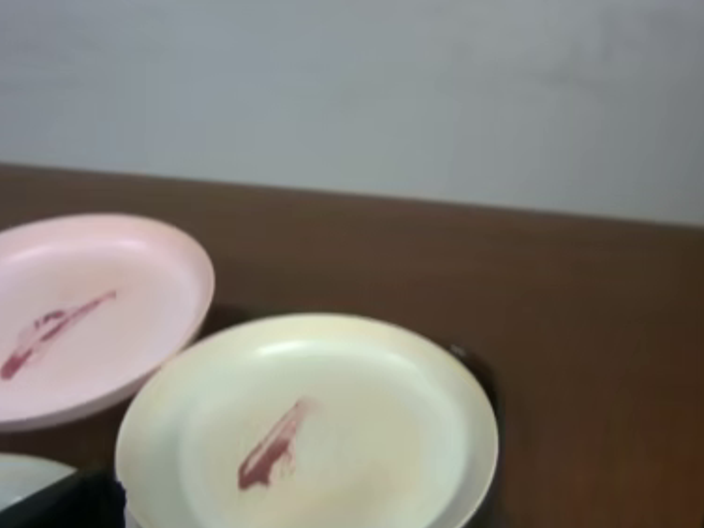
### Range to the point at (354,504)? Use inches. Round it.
11 in.

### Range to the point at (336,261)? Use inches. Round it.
20 in.

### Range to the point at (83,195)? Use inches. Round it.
24 in.

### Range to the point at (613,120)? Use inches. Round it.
22 in.

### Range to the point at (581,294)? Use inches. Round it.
19 in.

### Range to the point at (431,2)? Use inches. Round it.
21 in.

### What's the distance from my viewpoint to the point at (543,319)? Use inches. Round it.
17 in.

